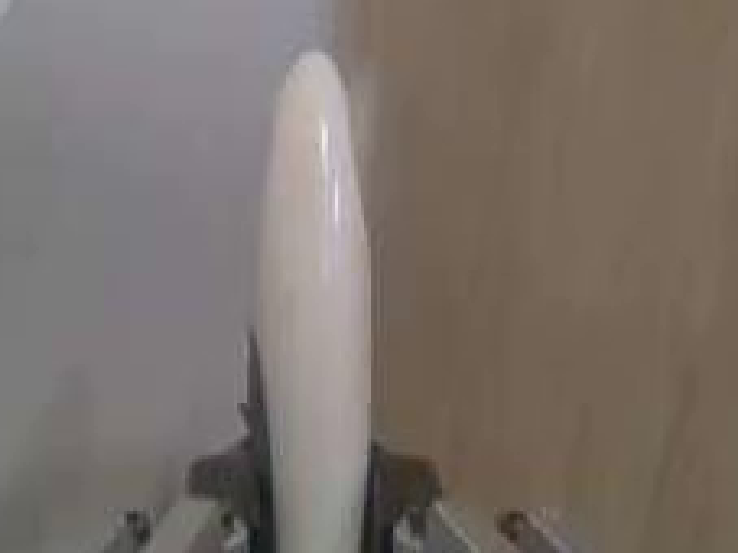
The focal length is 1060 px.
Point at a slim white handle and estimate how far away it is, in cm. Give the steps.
Position in the image: (313, 239)
Edges: (258, 330), (368, 330)
Apparent size = 368 - 258 = 110 px
True size ≈ 1.8 cm
Depth = focal length × true size / apparent size = 1060 × 1.8 / 110 = 17.3 cm
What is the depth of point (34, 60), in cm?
24.4
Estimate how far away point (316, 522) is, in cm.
16.2
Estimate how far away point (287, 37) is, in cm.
29.8
